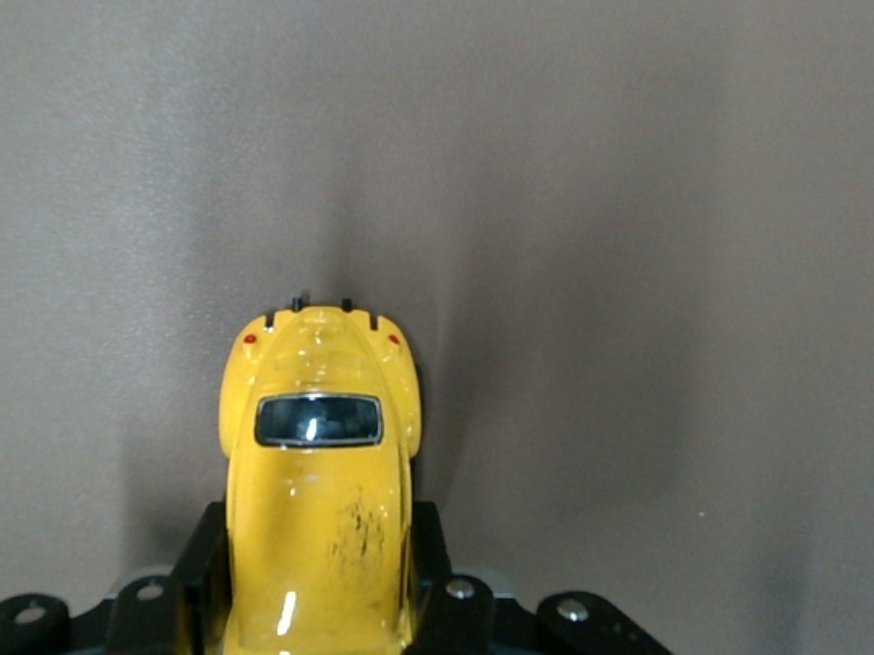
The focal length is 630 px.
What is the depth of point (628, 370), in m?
0.163
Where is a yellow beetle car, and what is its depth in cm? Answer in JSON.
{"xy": [320, 388], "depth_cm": 13.4}
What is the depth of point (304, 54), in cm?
14.8
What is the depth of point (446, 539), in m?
0.164
